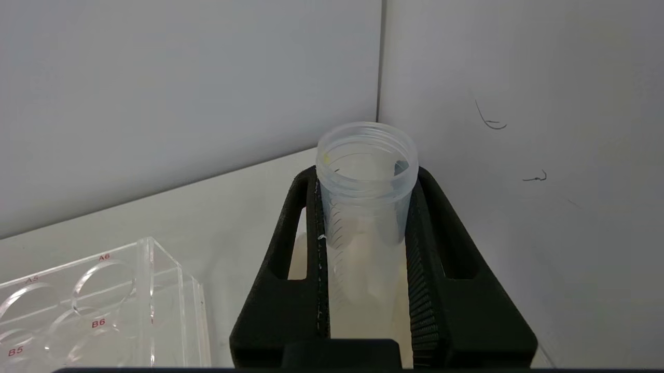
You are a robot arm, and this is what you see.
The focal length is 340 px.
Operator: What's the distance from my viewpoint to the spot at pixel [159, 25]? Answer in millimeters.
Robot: 212 mm
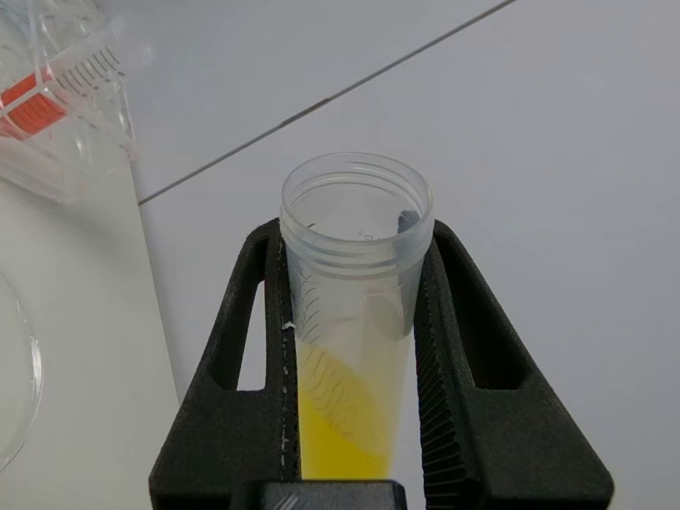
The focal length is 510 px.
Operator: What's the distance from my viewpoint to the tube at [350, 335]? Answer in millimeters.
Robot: 97 mm
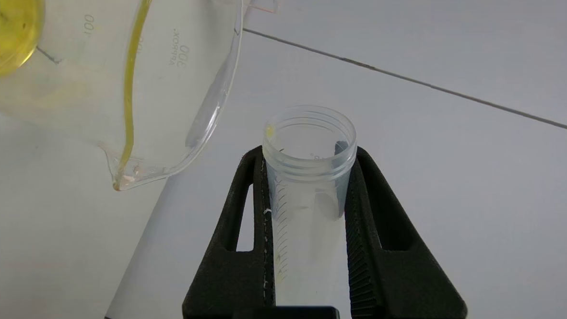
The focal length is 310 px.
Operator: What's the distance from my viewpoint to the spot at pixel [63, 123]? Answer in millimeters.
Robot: 189 mm
